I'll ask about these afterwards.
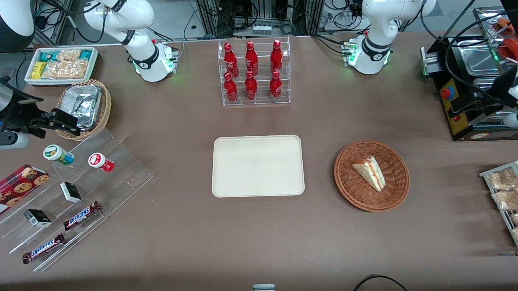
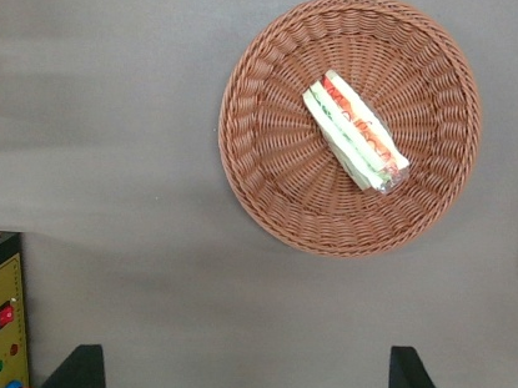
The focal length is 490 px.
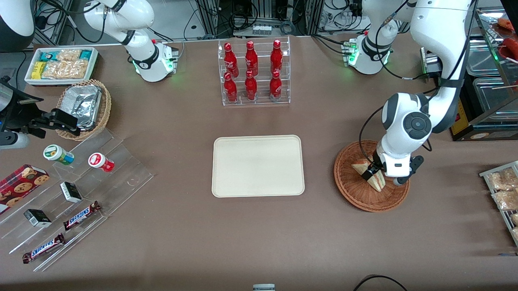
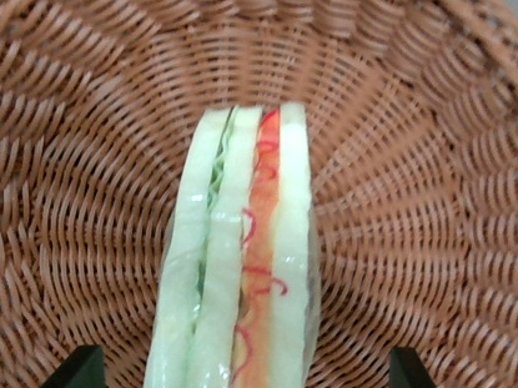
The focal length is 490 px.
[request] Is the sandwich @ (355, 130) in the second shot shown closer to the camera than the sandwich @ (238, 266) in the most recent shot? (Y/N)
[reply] N.
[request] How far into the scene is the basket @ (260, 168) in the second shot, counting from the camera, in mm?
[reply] 584
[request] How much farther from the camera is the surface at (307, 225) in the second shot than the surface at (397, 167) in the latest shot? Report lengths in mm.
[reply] 355
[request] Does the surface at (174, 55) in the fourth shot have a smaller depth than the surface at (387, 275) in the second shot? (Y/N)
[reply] Y.
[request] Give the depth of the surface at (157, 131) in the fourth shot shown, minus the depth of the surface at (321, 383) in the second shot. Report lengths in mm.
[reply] -427
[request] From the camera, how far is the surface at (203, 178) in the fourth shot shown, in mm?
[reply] 184
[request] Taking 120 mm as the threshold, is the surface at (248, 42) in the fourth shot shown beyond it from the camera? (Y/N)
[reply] Y.
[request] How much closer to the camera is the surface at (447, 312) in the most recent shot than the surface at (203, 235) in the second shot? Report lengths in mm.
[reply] 385
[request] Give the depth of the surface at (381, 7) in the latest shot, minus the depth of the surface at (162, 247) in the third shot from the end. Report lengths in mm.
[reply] -425
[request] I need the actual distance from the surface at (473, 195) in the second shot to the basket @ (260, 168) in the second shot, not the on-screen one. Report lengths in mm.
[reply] 276
